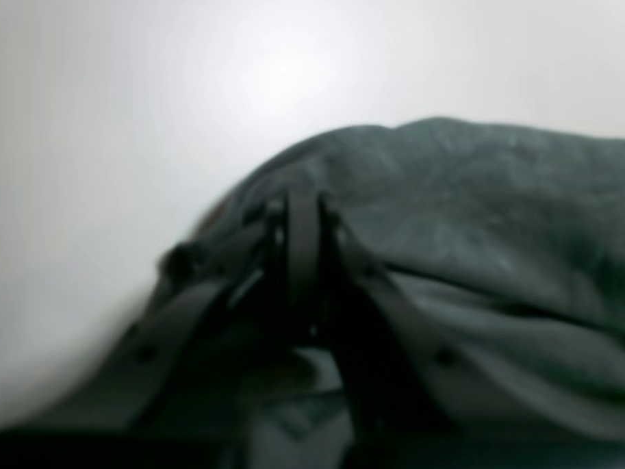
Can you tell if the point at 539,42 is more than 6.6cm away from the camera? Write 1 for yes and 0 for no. 1
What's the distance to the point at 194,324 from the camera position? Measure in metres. about 0.068m
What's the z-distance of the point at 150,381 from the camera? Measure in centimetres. about 5.6cm
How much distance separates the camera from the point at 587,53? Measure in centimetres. about 17.0cm
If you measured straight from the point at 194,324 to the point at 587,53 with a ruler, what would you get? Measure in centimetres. about 20.0cm
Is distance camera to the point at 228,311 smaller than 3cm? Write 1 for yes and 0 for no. 0
